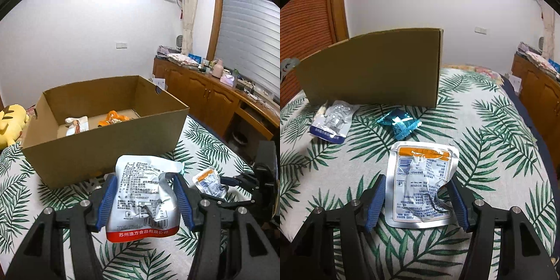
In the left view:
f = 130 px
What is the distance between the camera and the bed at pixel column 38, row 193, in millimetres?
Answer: Around 201 millimetres.
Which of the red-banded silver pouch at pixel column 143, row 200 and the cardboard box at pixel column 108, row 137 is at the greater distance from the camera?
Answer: Probably the cardboard box.
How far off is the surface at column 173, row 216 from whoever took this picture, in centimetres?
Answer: Roughly 9.7 centimetres from the viewpoint.
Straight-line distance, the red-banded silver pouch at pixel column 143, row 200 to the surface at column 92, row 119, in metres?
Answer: About 0.356 metres, straight-line.
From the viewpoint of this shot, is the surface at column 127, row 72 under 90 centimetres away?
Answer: no
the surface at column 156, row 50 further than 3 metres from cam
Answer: no
